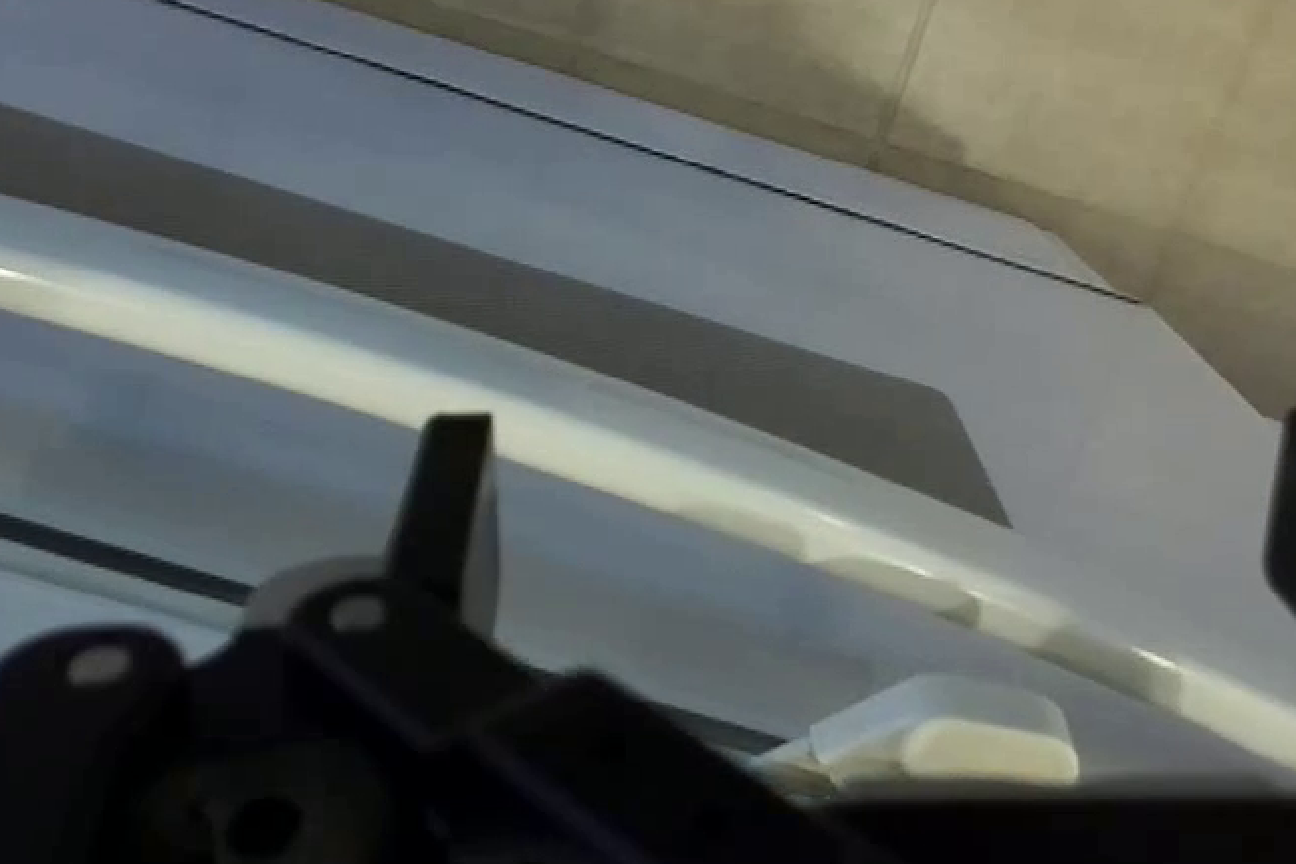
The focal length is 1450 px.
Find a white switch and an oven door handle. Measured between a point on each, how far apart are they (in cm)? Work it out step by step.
White switch: at (956, 730), depth ≈ 25.1 cm
Oven door handle: at (294, 353), depth ≈ 28.1 cm
Gap in the image plane ≈ 13.6 cm
Depth gap = 28.1 − 25.1 = 3.0 cm
Distance = √(gap in the image plane² + depth gap²) = √(13.6² + 3.0²) = 13.9 cm
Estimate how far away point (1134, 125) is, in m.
1.071
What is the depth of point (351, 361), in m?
0.281
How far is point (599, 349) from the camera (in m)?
0.478
